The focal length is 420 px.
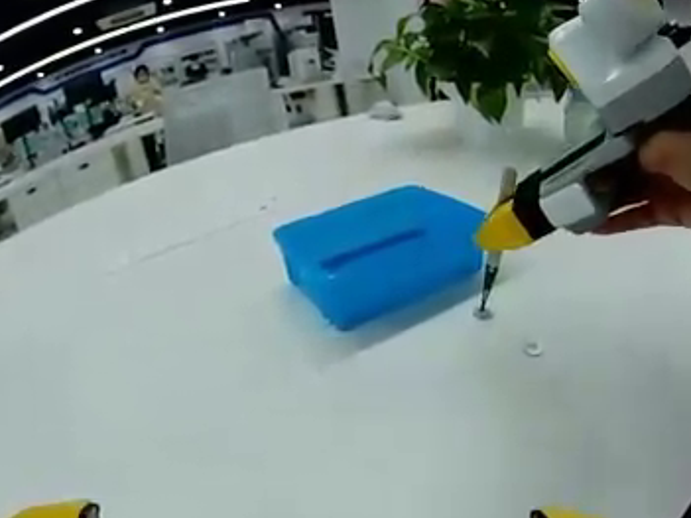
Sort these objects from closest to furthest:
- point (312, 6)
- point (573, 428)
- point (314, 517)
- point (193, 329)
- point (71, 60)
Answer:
point (314, 517)
point (573, 428)
point (193, 329)
point (71, 60)
point (312, 6)

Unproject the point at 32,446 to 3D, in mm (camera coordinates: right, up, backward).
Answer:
(-260, -149, -246)

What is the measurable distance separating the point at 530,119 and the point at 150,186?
3.095 ft

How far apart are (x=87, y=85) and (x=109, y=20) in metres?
0.872

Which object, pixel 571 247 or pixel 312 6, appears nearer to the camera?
pixel 571 247

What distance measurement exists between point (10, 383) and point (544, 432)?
0.491m

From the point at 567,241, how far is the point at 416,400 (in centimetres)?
27.6

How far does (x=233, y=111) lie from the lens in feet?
4.945

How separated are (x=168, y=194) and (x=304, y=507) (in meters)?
0.730

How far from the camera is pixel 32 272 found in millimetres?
579

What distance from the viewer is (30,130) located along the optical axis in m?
3.673

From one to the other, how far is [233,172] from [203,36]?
4776 mm

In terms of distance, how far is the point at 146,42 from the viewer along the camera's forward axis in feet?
13.872

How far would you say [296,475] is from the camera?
0.217 meters

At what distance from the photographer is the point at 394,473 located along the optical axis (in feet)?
0.692

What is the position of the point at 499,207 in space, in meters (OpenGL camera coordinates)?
(0.102, 0.036, -0.263)

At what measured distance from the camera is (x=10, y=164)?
3638 millimetres

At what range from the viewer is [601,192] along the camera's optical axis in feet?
0.672

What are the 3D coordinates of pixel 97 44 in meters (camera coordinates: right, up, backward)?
(-2.950, 2.759, -3.957)

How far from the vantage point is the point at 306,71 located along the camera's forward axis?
313.1 cm

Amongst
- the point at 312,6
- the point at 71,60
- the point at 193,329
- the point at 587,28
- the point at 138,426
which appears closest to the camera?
the point at 587,28

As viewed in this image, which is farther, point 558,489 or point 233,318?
point 233,318

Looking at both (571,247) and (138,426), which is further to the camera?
(571,247)
